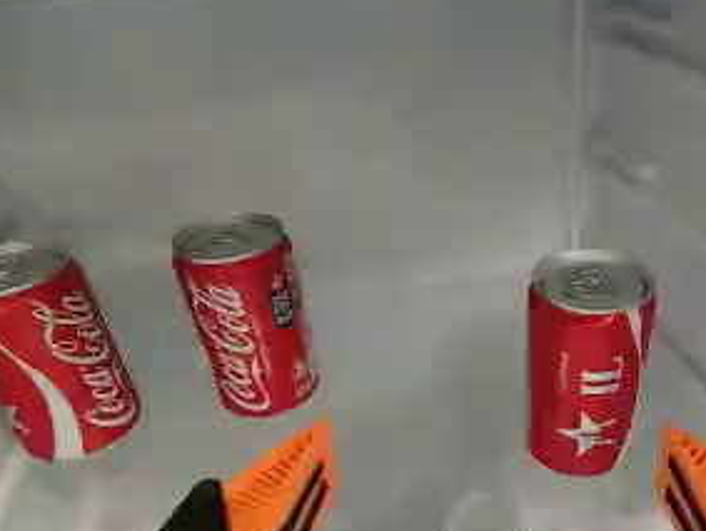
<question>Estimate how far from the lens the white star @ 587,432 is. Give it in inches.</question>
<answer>about 10.2 in</answer>
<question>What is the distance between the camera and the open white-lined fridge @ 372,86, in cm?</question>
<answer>about 42.5 cm</answer>
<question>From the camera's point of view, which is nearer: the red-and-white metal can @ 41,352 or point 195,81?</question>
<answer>the red-and-white metal can @ 41,352</answer>
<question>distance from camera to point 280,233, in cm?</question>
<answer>about 32.7 cm</answer>
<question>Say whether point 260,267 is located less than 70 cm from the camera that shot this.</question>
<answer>yes</answer>
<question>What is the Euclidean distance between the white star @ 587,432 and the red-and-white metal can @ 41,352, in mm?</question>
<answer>about 258 mm</answer>
